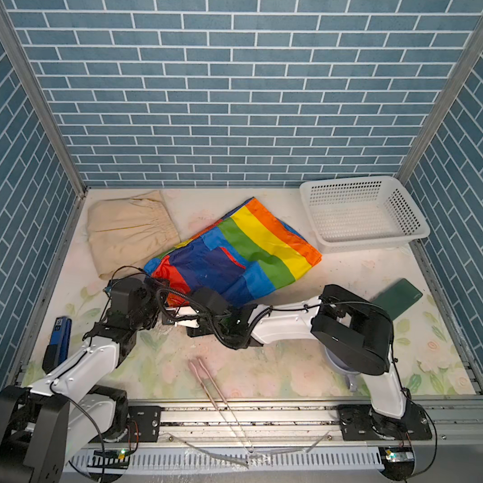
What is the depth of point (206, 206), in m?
1.17
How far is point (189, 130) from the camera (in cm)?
108.9
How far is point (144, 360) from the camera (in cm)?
84.9
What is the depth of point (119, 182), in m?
1.27
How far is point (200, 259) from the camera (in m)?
1.01
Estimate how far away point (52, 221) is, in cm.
109.0
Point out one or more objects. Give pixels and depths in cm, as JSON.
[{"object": "pink chopstick pair", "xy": [207, 373], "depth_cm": 79.8}]
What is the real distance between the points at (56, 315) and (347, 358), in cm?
77.8
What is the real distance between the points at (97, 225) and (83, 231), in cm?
6.4
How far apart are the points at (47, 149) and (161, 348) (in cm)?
72.3
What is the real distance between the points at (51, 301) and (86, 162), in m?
0.50
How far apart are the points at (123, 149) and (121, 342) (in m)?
0.72
